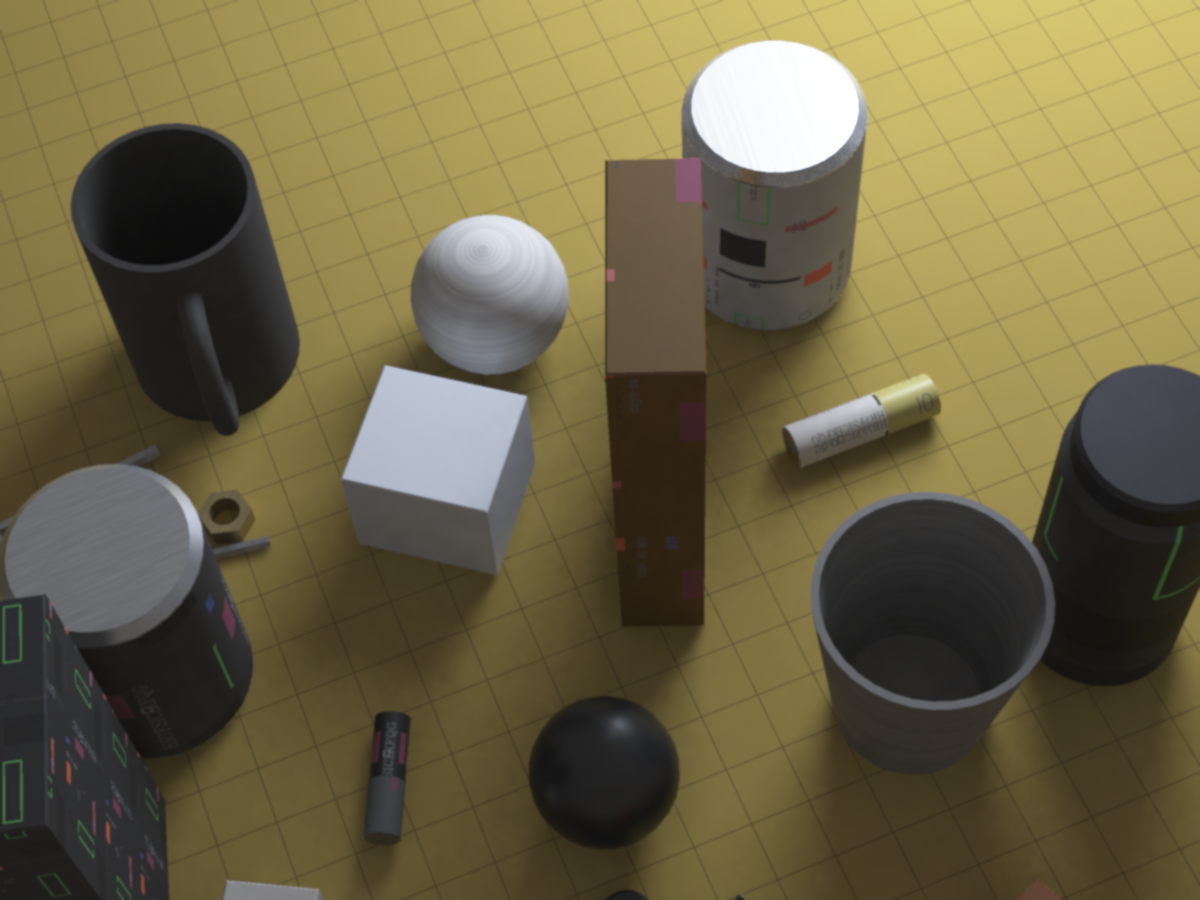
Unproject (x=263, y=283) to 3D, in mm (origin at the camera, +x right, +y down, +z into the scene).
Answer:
(-136, -67, 876)

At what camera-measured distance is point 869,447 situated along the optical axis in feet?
2.975

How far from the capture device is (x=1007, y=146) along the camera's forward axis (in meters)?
0.984

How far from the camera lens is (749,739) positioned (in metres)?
0.843

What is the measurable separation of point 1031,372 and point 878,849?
22.6 centimetres

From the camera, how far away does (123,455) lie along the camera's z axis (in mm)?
919

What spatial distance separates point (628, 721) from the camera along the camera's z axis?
0.791 meters

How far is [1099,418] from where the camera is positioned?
74.2 centimetres

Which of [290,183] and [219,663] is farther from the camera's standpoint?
[290,183]

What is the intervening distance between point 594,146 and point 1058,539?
322 mm

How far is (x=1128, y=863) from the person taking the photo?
0.812m

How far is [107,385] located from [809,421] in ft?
0.995

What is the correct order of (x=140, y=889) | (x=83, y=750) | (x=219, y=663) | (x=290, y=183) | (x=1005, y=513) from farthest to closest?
(x=290, y=183), (x=1005, y=513), (x=219, y=663), (x=140, y=889), (x=83, y=750)

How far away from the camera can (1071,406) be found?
91.3cm

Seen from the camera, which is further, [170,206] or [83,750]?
[170,206]

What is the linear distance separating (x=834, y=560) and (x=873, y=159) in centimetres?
26.3

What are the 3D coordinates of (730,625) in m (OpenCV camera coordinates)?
(0.052, 0.070, 0.868)
